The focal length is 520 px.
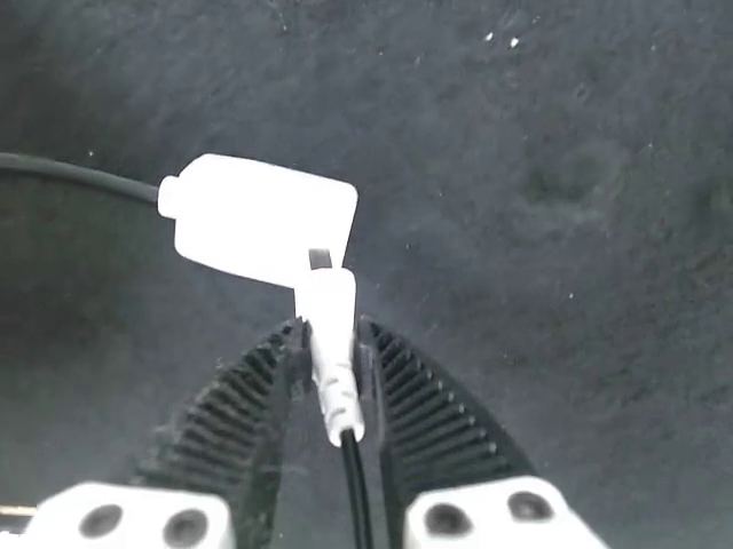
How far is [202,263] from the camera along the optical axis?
0.560ft

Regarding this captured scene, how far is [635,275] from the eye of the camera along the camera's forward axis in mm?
169

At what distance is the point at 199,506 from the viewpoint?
7.5 centimetres

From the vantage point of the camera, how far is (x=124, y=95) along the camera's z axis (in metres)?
0.148

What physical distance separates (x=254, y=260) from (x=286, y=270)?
0.010 m

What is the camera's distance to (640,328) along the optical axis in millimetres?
178

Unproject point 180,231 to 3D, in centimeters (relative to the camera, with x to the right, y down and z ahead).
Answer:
(-5.4, -1.1, 15.8)

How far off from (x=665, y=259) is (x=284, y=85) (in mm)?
130

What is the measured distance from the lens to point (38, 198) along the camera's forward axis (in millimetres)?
163

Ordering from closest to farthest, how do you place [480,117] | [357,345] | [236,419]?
1. [236,419]
2. [357,345]
3. [480,117]

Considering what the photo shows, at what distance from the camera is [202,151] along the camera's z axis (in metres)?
0.154

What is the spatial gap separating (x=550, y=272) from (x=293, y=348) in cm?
9.4

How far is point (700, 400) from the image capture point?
19.0 centimetres

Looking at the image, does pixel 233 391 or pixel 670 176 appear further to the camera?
pixel 670 176

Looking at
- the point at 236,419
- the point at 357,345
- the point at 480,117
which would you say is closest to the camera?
the point at 236,419

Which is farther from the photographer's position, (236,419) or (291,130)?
(291,130)

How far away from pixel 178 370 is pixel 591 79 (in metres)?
0.164

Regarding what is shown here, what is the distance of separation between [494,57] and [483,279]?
0.068 metres

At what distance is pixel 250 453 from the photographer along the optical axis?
89 mm

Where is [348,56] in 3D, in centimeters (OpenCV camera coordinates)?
(-0.3, -5.8, 14.2)

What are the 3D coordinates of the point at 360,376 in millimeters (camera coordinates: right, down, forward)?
(0, 26, 124)

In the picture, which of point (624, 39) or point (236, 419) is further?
point (624, 39)

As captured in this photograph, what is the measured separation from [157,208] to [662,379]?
0.183m
